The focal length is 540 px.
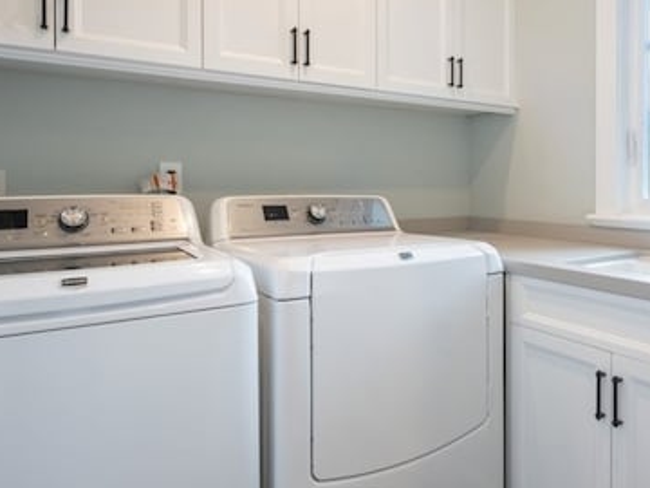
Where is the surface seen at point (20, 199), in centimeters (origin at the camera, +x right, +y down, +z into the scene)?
(-77, -12, 150)

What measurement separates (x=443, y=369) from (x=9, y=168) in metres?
1.40

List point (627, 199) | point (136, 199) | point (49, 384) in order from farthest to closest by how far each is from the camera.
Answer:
point (627, 199) > point (136, 199) > point (49, 384)

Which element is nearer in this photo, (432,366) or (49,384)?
(49,384)

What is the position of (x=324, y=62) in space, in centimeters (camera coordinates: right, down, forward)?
(0, -62, 181)

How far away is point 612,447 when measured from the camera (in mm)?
1360

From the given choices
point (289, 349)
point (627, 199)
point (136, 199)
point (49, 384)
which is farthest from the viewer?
point (627, 199)

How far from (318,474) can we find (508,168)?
157 cm

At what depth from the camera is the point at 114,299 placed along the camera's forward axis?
1114mm

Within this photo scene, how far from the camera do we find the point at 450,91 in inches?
81.5

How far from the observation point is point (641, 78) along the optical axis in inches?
72.5

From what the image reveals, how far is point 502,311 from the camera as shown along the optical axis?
1.65 meters

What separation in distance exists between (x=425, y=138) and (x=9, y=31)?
160 cm

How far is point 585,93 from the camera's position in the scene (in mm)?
1963

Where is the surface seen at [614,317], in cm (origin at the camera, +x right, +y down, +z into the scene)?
(75, 19, 133)

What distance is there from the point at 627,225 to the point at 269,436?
4.62 ft

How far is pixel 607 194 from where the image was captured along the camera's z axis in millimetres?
1909

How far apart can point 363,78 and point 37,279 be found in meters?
1.22

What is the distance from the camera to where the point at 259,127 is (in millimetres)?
2055

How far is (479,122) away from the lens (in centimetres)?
250

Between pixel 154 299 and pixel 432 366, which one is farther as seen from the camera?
pixel 432 366

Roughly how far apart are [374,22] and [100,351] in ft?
4.58

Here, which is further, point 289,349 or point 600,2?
point 600,2
